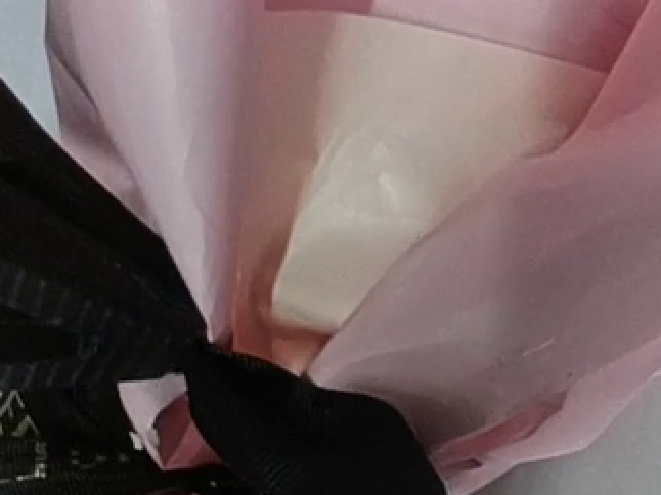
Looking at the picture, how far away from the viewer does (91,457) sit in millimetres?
110

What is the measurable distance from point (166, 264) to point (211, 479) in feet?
0.11

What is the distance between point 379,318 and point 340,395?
1.3 centimetres

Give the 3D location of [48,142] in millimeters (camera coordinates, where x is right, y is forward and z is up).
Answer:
(-40, 93, 15)

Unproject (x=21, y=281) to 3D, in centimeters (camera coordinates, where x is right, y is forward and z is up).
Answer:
(-3.9, 8.4, -0.4)

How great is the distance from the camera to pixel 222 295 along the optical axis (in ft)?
0.36

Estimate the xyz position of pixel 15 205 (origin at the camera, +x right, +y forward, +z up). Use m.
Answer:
(-0.039, 0.082, 0.005)

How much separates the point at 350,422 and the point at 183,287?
1.28 inches

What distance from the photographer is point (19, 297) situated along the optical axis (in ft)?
0.28

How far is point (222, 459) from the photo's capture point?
0.11m

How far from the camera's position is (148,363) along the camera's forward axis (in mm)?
105

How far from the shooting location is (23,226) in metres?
0.08

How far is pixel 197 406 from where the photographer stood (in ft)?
0.34

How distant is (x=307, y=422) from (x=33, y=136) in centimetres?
5.7

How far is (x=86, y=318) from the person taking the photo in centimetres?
9.5

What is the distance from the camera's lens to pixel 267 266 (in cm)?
11.4
